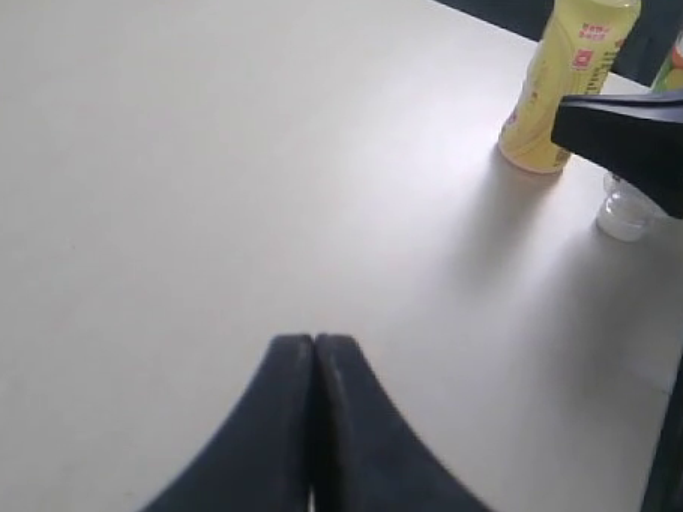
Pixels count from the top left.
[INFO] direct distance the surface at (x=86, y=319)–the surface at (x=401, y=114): 34.6 cm
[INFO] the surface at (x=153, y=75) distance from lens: 65.8 cm
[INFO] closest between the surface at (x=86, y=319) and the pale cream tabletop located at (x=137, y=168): The surface at (x=86, y=319)
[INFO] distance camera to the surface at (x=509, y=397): 48.1 cm
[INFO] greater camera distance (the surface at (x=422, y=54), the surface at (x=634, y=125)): The surface at (x=422, y=54)
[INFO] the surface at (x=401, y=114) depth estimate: 67.7 cm
